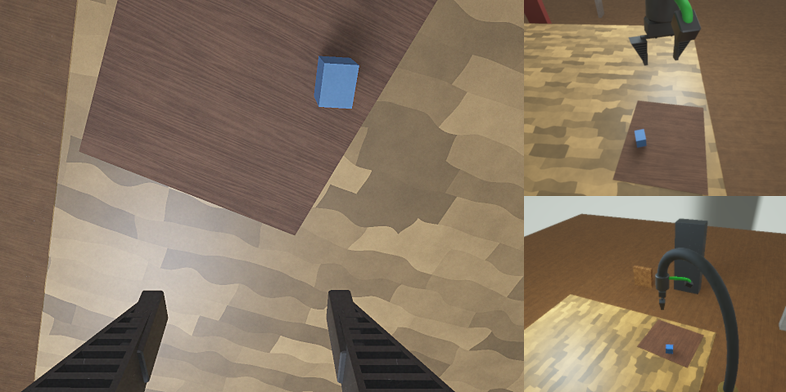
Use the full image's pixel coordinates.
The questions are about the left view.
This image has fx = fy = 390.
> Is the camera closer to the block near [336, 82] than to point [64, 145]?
yes
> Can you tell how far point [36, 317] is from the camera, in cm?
153.6 cm
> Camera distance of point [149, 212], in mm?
458 mm
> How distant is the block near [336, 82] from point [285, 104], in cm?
6.5 cm
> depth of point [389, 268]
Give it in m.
0.498 m
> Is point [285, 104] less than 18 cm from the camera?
no
